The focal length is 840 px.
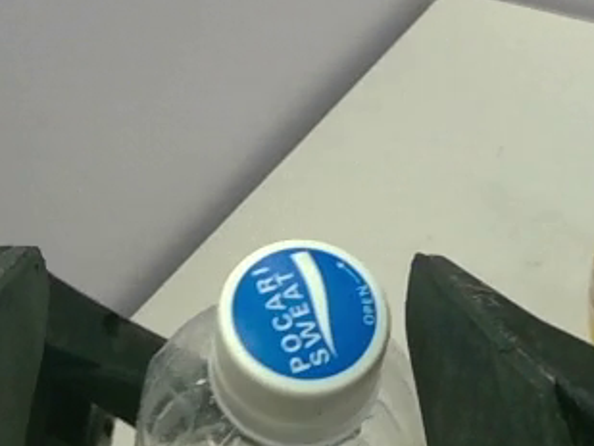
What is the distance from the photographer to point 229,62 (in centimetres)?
78.4

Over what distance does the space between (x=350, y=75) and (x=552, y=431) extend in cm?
86.0

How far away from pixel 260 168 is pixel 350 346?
737 mm

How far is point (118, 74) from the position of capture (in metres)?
0.69

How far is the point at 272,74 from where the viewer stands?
830mm

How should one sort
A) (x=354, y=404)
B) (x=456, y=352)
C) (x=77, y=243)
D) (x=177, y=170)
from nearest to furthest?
(x=456, y=352), (x=354, y=404), (x=77, y=243), (x=177, y=170)

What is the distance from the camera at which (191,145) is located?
78.7cm

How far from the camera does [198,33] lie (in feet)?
2.44

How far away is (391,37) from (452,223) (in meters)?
0.29

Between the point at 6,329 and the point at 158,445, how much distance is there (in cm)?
8.4

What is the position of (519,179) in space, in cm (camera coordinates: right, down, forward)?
(20.0, -4.0, 76.6)

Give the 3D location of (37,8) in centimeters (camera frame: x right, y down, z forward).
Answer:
(-19.8, -16.3, 61.4)

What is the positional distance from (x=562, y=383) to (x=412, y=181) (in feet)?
2.36

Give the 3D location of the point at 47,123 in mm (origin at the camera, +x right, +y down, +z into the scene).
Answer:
(-203, -80, 662)

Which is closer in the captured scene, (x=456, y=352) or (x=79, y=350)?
(x=456, y=352)

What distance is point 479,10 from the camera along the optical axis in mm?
931

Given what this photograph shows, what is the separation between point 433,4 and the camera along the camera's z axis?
962mm

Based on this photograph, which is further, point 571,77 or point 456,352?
point 571,77

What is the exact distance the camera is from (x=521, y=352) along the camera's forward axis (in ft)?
0.32

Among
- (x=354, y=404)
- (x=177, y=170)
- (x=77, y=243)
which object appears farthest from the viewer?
(x=177, y=170)

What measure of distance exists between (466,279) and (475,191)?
66.0 cm

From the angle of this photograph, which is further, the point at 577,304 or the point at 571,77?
the point at 571,77

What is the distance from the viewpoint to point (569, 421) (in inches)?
3.19
